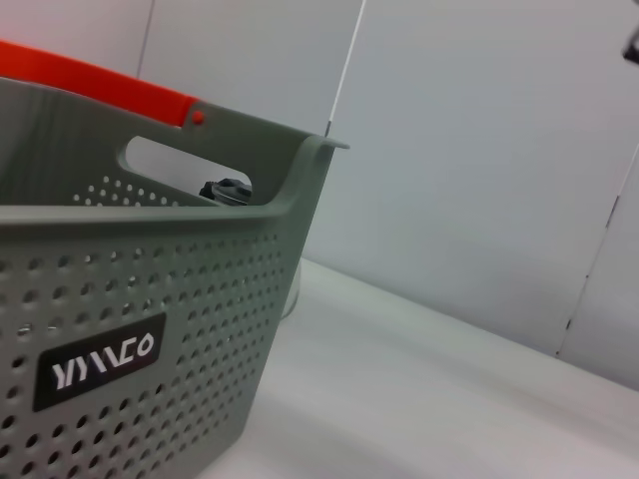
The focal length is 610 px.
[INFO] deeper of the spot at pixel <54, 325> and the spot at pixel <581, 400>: the spot at pixel <581, 400>
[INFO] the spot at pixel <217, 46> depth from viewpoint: 90.4 centimeters
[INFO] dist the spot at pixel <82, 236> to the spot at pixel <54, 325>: 3.0 centimeters
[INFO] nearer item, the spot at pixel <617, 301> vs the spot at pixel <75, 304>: the spot at pixel <75, 304>
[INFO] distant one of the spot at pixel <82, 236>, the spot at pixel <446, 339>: the spot at pixel <446, 339>
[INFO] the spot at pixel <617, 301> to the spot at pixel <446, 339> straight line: 24.9 centimeters
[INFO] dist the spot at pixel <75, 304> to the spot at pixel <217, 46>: 78.2 centimeters
